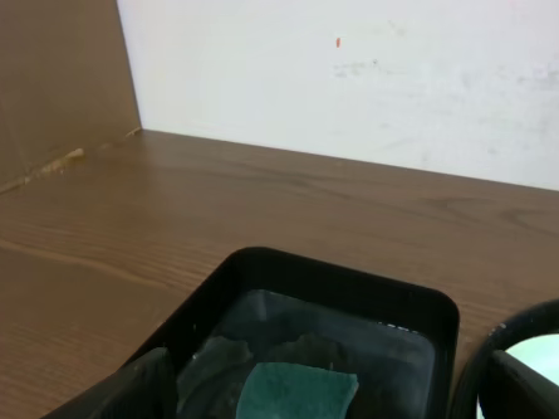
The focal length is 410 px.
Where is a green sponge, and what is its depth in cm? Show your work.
Pixel: (292, 405)
Edge pixels: (236, 407), (348, 407)
Size in pixels = 348 − 236 = 112 px
True size ≈ 6.5 cm
Distance = focal length × true size / size in pixels = 410 × 6.5 / 112 = 23.8 cm
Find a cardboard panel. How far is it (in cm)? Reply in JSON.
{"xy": [13, 87], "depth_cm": 49.4}
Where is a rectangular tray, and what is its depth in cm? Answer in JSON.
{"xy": [341, 283], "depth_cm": 33.5}
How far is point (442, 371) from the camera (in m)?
0.294
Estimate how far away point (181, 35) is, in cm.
60.4
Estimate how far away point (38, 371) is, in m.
0.283
